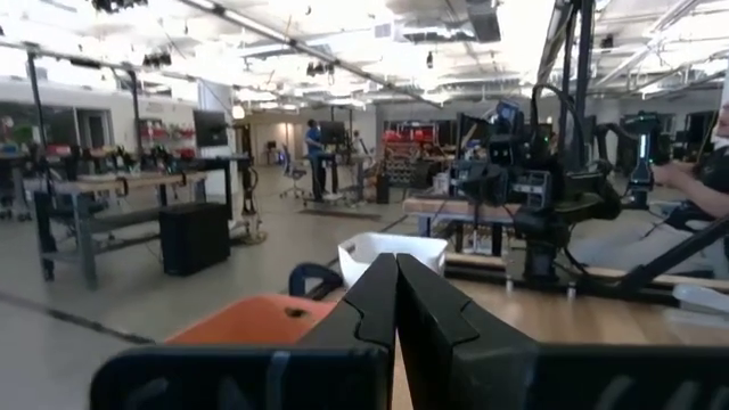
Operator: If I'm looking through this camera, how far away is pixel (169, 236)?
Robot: The camera is 314.4 cm from pixel (169, 236).
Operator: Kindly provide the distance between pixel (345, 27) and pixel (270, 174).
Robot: My estimate is 240.6 cm.
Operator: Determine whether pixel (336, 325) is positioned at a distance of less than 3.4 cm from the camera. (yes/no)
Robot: No.
